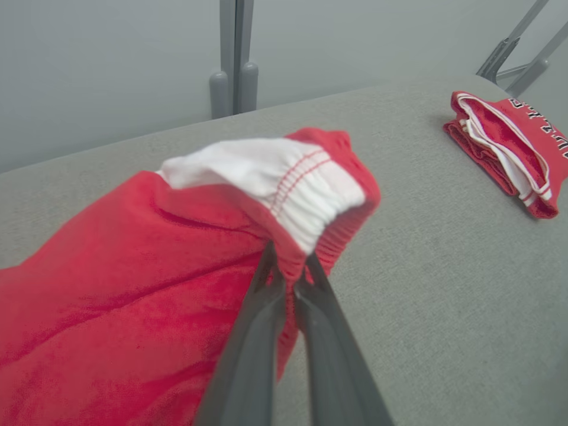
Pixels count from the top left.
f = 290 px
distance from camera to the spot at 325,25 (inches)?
24.3 in
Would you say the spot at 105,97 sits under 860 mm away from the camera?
yes
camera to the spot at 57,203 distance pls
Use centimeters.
25.8 cm
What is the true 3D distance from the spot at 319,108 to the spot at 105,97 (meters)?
0.376 m
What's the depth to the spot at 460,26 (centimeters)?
80.3 cm
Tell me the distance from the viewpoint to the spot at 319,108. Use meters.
0.388 m
